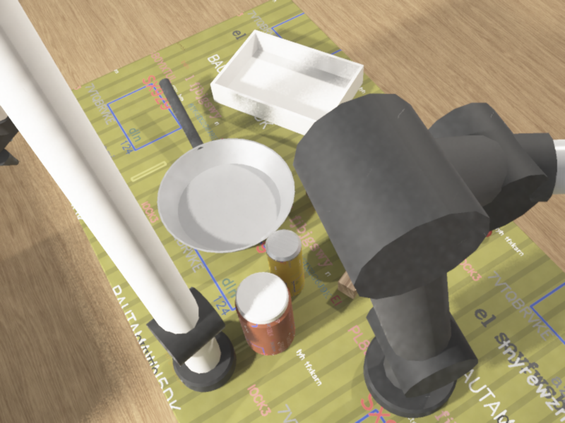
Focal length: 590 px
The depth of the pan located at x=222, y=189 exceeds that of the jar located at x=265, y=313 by 11.1 inches.
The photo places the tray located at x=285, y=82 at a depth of 47.6 inches.
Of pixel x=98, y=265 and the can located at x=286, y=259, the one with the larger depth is pixel x=98, y=265.
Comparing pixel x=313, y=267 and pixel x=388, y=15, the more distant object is pixel x=388, y=15.
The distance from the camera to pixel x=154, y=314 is 27.9 inches.
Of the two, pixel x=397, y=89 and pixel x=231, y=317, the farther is pixel x=397, y=89.
